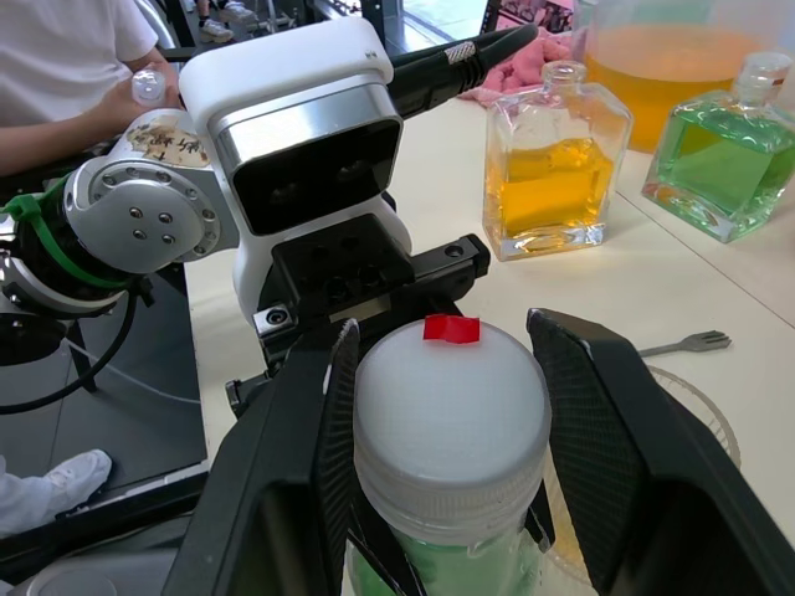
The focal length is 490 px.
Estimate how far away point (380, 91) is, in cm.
10.7
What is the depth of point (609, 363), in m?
0.074
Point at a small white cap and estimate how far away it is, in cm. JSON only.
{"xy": [454, 416], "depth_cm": 8.5}
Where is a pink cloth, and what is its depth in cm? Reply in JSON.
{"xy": [517, 75], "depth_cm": 58.3}
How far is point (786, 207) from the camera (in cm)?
42.6
